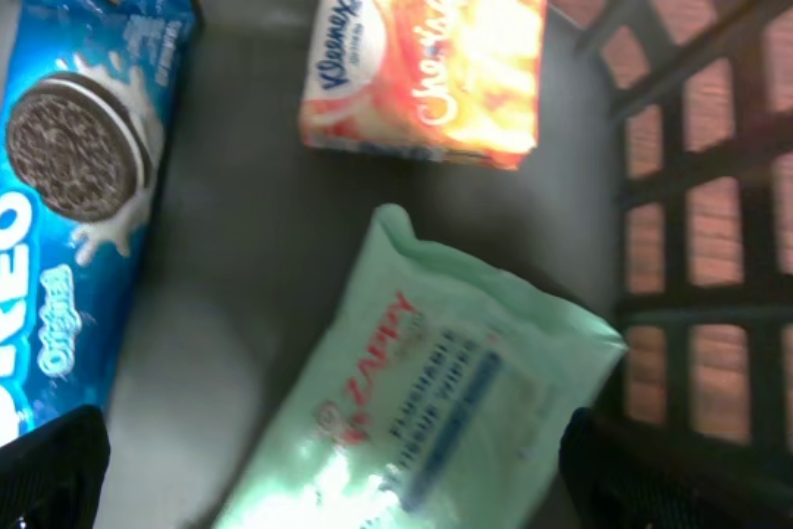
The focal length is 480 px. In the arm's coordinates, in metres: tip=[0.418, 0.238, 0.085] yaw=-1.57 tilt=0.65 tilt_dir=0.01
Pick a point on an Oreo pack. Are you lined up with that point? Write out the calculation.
Oreo pack: pixel (44, 271)
Where the gripper would land if it went straight down: (328, 411)
Offset right in the picture ≈ -0.085 m
Offset up in the picture ≈ 0.040 m
Picture right, in the arm's axes = (cos(yaw), sin(yaw)) = (cos(-1.57), sin(-1.57)) = (0.001, -1.000)
Picture up, in the arm's axes = (-sin(yaw), cos(yaw)) = (1.000, 0.001)
Move = offset right × picture right + offset up × picture up = -0.085 × (0.001, -1.000) + 0.040 × (1.000, 0.001) = (0.040, 0.085) m
New position = tip + move = (0.418, 0.238) + (0.040, 0.085) = (0.458, 0.323) m
Length of the move = √(0.040² + 0.085²) = 0.094 m
Lined up (within 0.02 m)? 0.094 ≥ 0.02, so no
